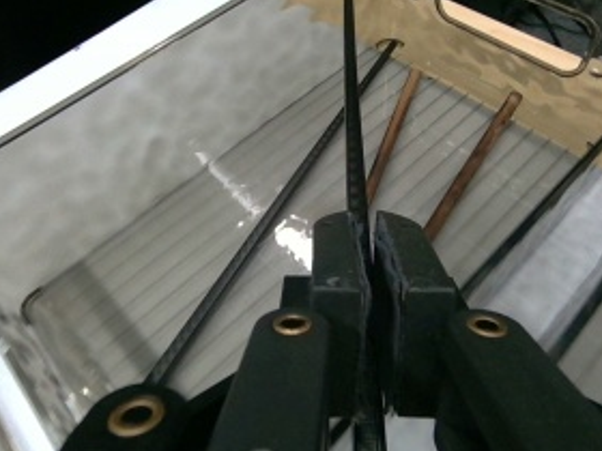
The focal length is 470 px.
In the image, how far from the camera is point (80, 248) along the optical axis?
0.737 ft

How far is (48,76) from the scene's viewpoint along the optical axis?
30.3cm

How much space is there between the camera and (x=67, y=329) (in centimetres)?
21.0

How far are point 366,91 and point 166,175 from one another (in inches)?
4.75

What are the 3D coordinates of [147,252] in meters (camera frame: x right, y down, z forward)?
(-0.073, 0.013, 0.226)

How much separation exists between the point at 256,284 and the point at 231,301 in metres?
0.01

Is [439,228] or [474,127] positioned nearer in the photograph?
[439,228]

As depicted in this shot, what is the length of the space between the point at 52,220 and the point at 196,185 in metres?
0.07

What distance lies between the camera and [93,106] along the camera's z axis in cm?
18.6

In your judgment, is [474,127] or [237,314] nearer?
[237,314]

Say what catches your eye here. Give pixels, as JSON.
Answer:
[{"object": "thin black chopstick", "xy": [351, 119]}]

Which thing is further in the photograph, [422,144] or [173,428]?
[422,144]

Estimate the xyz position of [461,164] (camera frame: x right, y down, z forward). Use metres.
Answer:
(0.081, -0.031, 0.232)

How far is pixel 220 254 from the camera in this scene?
8.68 inches

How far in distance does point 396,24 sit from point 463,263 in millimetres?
154

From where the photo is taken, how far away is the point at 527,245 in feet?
0.67

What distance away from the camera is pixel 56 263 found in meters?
0.22

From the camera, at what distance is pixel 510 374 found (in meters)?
0.06
